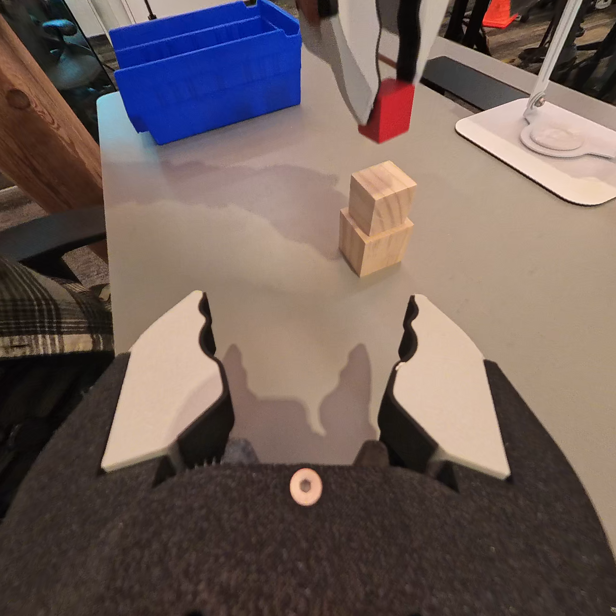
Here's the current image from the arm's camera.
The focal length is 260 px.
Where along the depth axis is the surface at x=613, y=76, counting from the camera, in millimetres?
1299 mm
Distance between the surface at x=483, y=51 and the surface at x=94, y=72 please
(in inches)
111.1 in
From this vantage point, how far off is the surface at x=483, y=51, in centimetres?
204.2 cm
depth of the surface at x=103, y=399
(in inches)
2.7 in
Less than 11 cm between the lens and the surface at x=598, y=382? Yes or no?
no
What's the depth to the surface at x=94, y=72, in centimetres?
163.7 cm
